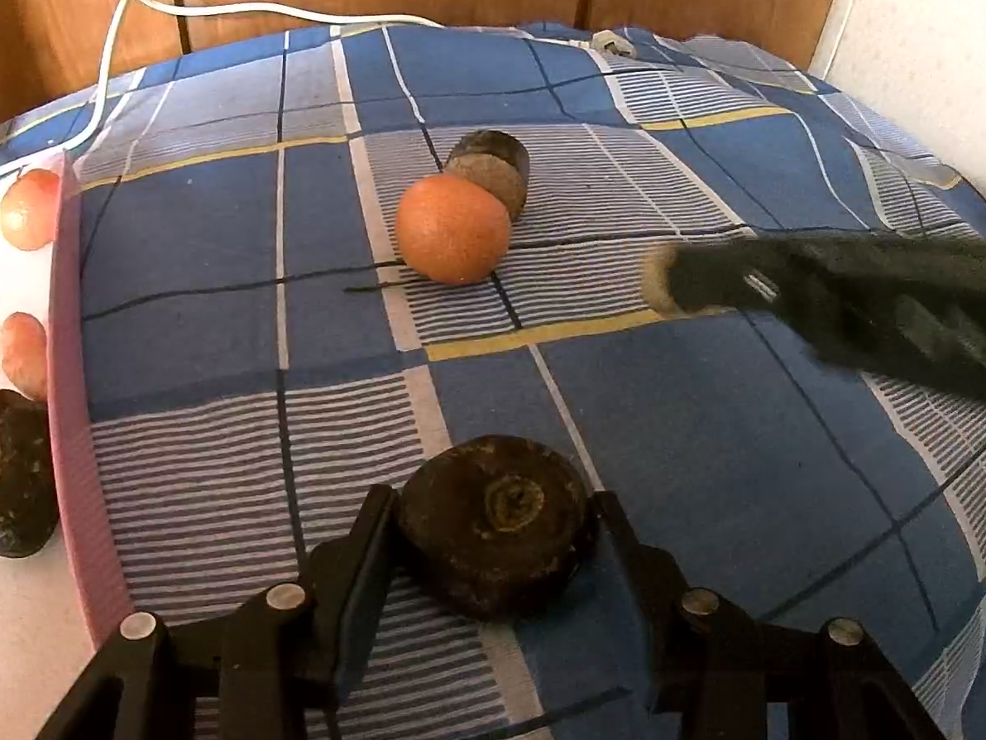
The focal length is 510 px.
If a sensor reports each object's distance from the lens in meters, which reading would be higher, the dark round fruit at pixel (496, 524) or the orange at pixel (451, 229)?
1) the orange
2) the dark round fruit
1
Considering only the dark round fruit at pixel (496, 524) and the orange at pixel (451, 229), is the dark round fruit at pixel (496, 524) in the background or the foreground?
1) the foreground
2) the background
1
